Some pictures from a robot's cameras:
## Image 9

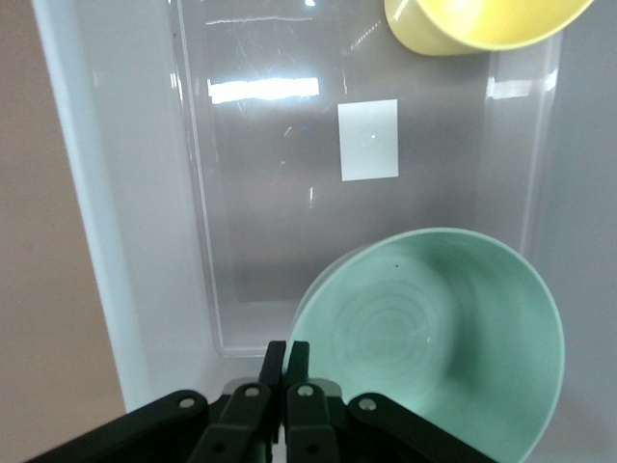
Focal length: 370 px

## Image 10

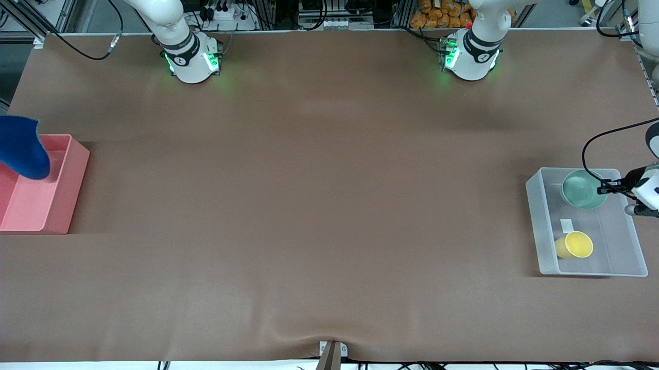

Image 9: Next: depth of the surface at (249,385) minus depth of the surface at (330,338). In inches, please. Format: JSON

{"result_in": -2.5}

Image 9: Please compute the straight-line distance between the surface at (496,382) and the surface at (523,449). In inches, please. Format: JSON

{"result_in": 1.1}

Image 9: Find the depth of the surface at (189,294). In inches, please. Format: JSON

{"result_in": 9.8}

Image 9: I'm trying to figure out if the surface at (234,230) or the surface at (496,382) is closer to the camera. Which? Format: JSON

{"result": "surface at (496,382)"}

